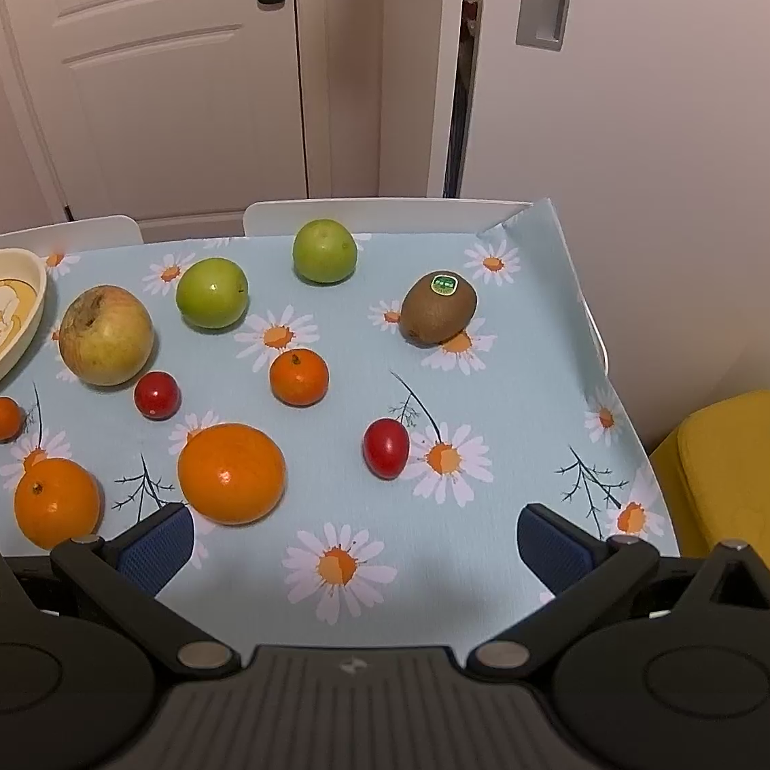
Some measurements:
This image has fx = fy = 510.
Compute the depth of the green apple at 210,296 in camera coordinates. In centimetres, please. around 35.7cm
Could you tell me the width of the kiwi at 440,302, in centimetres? around 6.3cm
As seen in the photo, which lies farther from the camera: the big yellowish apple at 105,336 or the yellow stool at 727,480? the yellow stool
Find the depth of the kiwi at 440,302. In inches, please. around 14.1in
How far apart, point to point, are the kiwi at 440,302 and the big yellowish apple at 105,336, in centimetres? around 23.6cm
